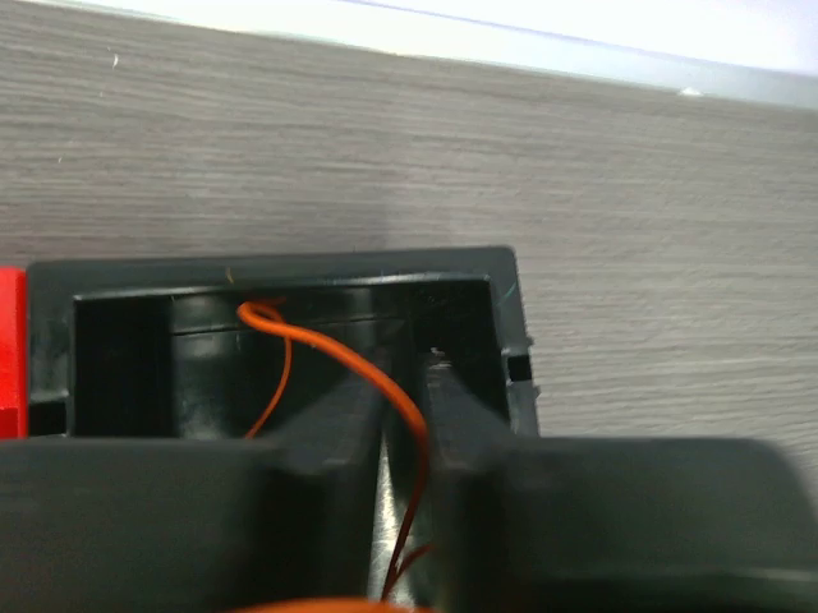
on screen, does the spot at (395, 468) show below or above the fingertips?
Below.
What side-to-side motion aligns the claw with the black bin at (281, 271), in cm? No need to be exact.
Left by 3 cm.
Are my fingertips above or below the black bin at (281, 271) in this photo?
Below.
